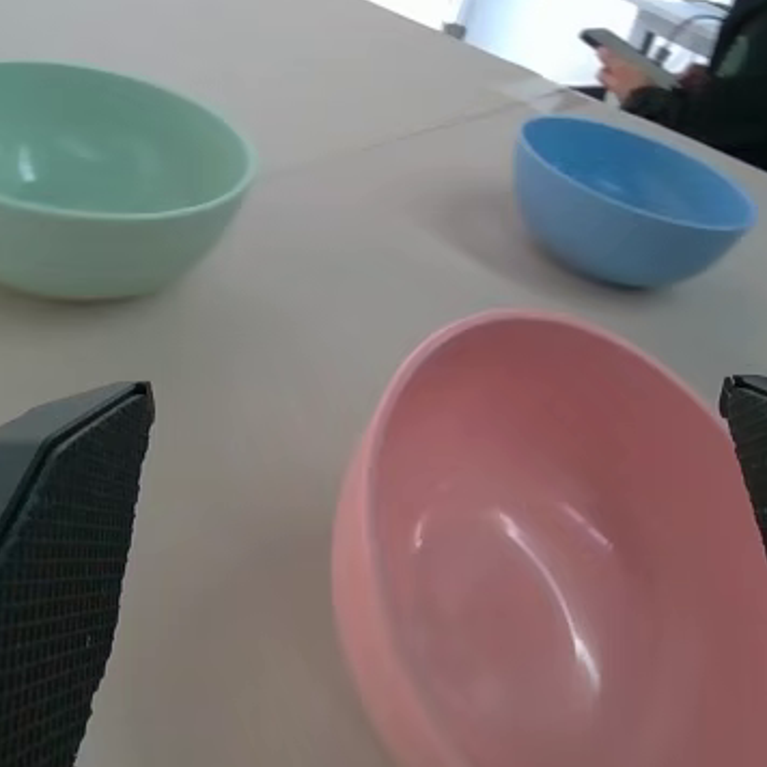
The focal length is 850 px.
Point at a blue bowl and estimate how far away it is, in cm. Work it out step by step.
Pixel: (632, 212)
Edges: (515, 173), (731, 245)
Size in the image = sqrt((731 - 515)^2 + (245 - 173)^2) = 228 px
True size: about 11.5 cm
Depth = focal length * true size / size in the image = 850 * 11.5 / 228 = 42.9 cm
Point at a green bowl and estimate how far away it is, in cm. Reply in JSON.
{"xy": [82, 184], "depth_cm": 35.9}
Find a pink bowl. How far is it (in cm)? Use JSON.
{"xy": [574, 662], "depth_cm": 22.9}
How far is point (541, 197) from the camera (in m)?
0.436
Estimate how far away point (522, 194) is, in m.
0.456
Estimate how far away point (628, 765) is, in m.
0.203
